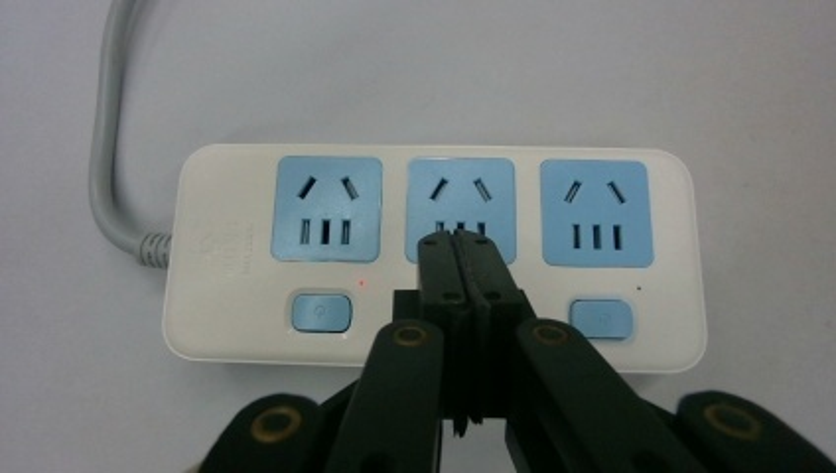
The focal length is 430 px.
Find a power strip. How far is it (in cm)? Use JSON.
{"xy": [302, 221], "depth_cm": 13.6}
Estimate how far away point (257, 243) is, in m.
0.135
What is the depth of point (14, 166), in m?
0.173
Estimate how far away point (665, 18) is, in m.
0.180
